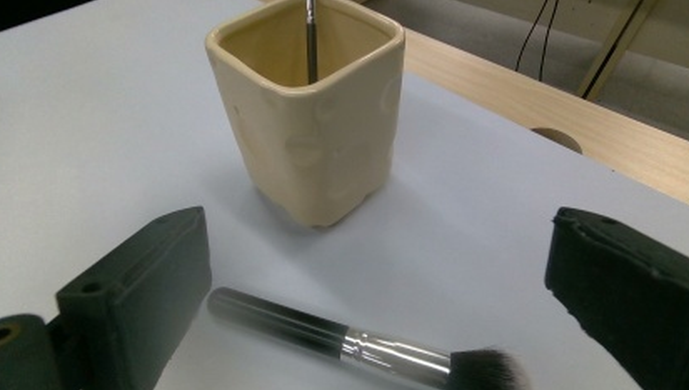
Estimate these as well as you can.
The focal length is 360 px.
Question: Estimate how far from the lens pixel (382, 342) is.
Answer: 0.175 meters

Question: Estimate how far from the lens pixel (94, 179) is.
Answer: 0.267 meters

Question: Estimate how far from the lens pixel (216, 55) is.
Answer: 0.171 meters

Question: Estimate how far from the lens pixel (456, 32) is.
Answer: 1.584 meters

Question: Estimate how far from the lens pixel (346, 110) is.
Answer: 0.168 meters

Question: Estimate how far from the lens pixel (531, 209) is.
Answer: 0.240 meters

